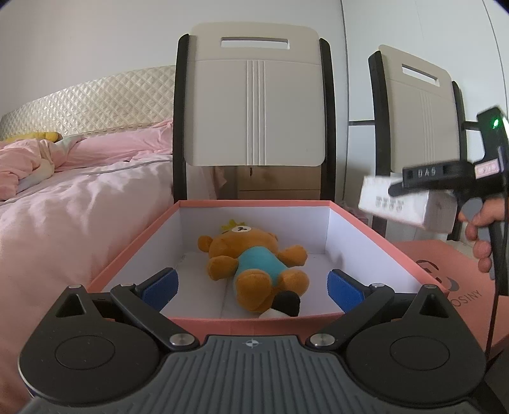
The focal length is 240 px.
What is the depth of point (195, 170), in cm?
52.0
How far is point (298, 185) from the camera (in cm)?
96.8
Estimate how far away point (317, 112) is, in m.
0.459
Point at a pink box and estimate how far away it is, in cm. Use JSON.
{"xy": [336, 240], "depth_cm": 42.2}
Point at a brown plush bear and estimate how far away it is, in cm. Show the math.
Position in the image: (244, 253)
Edge pixels: (215, 280), (303, 248)
Size in the image = √((303 - 215)² + (280 - 248)²) = 94 px
Real size ≈ 14.0 cm
Depth = focal length × real size / size in the image = 240 × 14.0 / 94 = 35.7 cm
